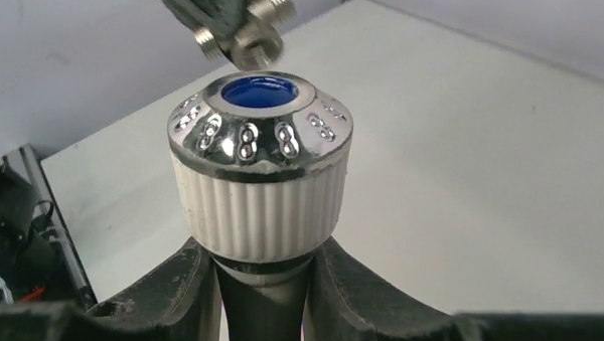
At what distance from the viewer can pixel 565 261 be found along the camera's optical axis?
44.4 centimetres

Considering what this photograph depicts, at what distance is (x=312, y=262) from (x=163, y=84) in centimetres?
79.5

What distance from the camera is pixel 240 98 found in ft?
0.305

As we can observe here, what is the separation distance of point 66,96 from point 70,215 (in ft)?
0.821

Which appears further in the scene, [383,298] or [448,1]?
[448,1]

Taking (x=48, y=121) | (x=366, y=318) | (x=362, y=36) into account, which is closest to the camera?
(x=366, y=318)

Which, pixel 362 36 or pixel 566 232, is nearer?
pixel 566 232

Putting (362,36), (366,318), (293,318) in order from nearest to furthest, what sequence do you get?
(366,318) < (293,318) < (362,36)

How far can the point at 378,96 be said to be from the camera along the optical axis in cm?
68.1

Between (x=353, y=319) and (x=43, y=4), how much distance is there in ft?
2.477

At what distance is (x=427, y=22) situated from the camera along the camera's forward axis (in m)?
0.818

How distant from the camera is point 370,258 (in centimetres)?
47.7

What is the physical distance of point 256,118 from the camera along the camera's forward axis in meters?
0.083

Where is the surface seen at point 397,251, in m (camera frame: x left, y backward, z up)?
(-0.102, -0.478, -0.088)

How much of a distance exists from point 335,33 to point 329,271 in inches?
31.37

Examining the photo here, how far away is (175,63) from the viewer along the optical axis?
82.2 centimetres

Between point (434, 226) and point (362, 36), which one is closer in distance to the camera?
point (434, 226)

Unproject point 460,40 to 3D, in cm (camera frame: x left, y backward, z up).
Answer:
(-26.7, -75.7, 21.9)

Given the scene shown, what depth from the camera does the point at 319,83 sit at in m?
0.727

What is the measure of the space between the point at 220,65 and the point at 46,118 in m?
0.339

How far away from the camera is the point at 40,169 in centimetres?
68.2

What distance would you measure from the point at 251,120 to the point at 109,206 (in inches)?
22.82

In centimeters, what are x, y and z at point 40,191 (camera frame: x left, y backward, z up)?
(40.2, -63.6, -3.3)
